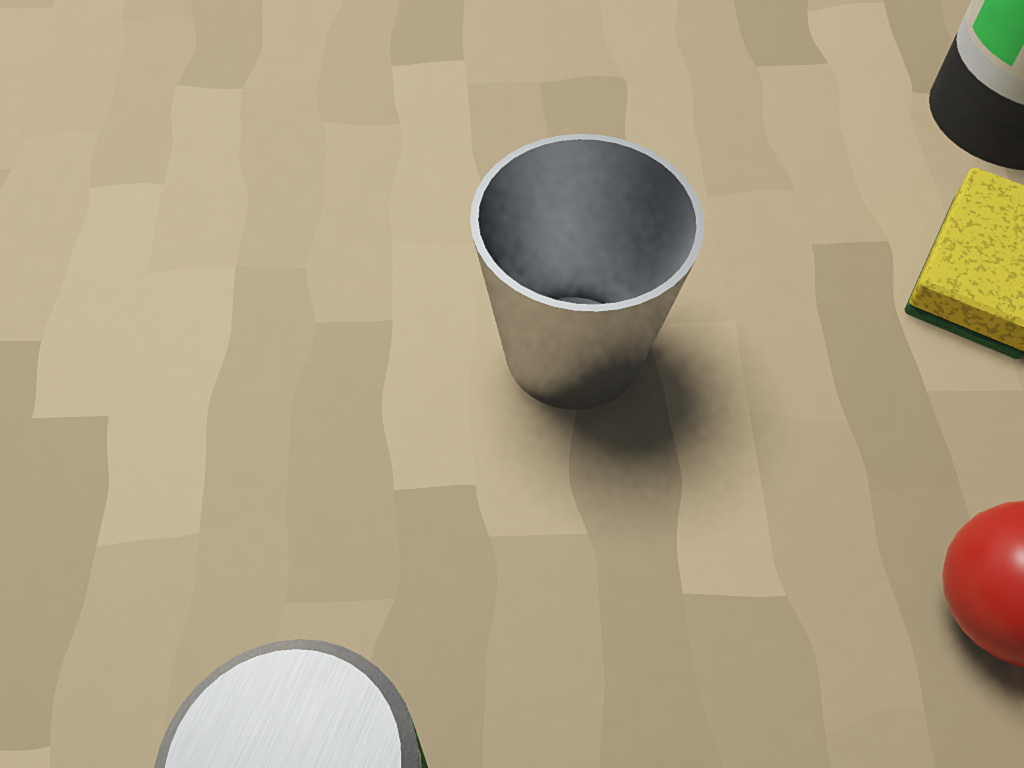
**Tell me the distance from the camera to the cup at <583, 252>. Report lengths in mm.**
445 millimetres

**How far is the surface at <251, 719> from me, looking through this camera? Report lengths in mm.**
248 millimetres

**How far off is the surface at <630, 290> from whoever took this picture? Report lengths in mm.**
446 millimetres

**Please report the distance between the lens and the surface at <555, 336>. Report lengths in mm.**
376 millimetres

